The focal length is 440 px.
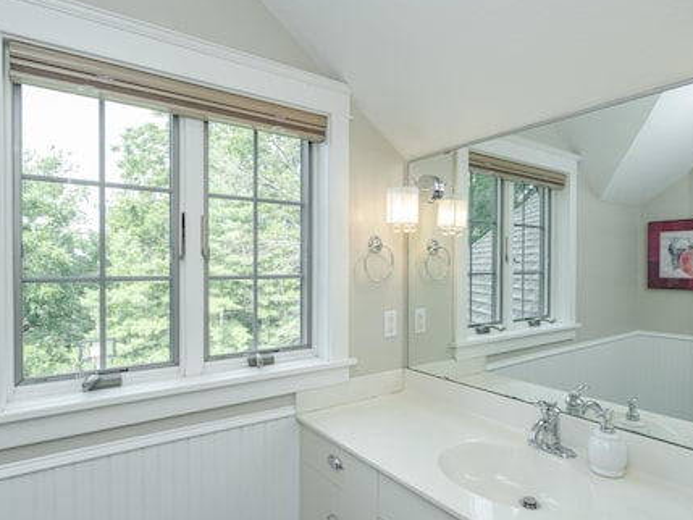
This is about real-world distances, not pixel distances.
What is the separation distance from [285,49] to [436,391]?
61.8 inches

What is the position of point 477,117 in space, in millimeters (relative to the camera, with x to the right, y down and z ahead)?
(507, -548, 1658)

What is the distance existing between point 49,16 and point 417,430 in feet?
5.78

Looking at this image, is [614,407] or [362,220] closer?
[614,407]

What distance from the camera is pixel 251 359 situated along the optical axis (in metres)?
1.76

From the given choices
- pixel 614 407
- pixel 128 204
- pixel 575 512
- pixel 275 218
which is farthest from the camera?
pixel 275 218

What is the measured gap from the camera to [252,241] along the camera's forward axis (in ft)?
5.89

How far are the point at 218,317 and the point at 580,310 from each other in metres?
1.33

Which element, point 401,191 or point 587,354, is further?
point 401,191

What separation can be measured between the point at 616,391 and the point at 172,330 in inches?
59.8

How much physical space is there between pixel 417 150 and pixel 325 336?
934mm

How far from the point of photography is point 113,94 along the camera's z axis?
1457mm

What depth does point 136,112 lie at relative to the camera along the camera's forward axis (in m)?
1.58

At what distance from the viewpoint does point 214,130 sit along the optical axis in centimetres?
171

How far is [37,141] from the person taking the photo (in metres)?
1.44

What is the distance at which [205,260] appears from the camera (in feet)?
5.50

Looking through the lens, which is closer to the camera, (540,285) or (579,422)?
(579,422)

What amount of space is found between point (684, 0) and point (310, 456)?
1805 mm

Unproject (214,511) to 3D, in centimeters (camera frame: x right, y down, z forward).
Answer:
(-47, 91, 165)

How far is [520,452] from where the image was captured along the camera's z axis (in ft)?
4.64

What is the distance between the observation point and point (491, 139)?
174cm

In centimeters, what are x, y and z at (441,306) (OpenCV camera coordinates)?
(45, 21, 202)

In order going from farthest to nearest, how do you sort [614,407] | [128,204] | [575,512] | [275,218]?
[275,218], [128,204], [614,407], [575,512]
